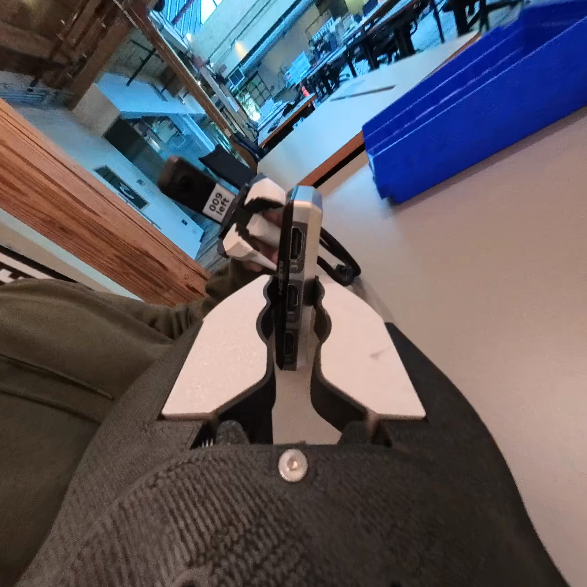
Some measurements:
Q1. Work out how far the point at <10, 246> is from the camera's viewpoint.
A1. 227.0 centimeters

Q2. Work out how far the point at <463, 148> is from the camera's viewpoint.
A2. 36.8 centimeters

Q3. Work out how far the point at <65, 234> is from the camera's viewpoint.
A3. 72.9 centimeters

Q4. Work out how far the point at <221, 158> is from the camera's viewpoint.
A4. 134.5 centimeters

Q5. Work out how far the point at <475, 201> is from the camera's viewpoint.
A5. 33.9 centimeters

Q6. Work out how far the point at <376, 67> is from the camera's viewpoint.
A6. 393.0 centimeters

